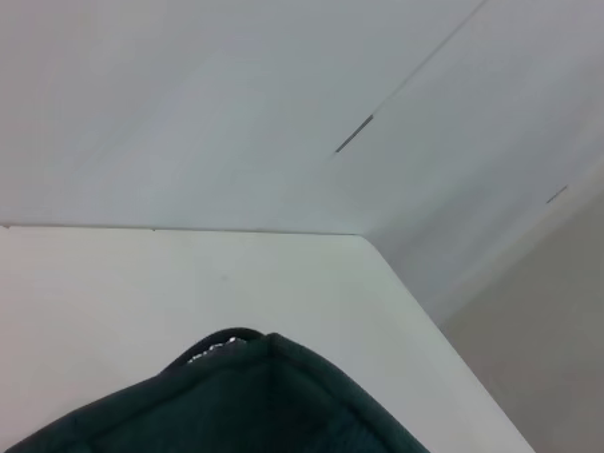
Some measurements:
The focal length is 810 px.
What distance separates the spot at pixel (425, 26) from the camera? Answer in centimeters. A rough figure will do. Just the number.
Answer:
59
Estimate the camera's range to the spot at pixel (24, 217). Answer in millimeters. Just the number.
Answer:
489
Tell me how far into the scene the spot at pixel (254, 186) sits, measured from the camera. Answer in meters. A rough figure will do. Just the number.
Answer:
0.64
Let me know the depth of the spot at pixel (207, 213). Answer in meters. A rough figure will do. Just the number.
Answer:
0.63
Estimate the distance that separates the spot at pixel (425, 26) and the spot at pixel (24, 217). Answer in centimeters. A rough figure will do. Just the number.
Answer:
30
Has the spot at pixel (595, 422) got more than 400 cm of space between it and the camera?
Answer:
no
